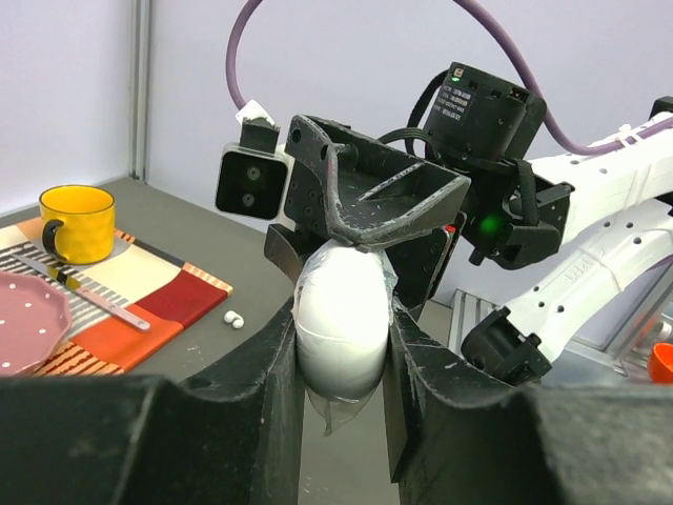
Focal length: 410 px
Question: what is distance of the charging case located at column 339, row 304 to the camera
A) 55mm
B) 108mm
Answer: B) 108mm

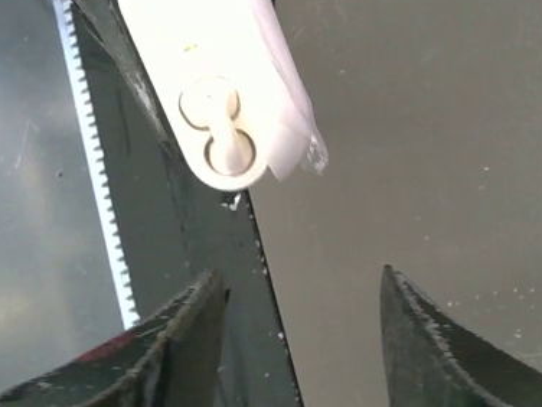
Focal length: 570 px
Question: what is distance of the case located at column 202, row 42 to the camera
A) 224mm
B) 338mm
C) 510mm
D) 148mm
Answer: D) 148mm

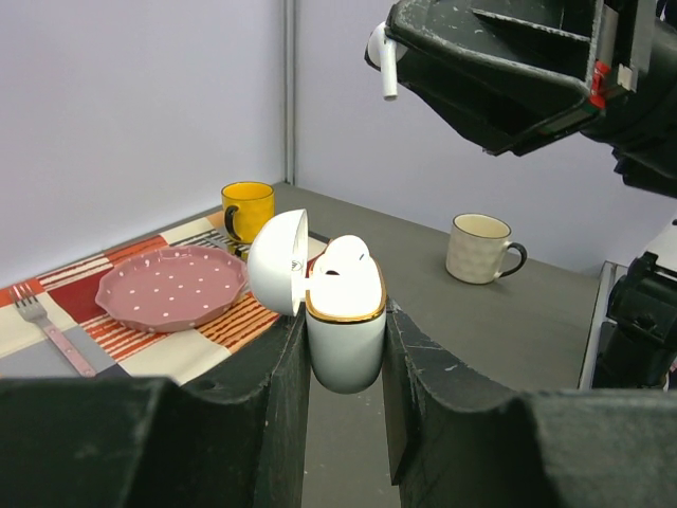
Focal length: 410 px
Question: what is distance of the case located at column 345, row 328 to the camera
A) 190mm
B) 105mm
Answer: B) 105mm

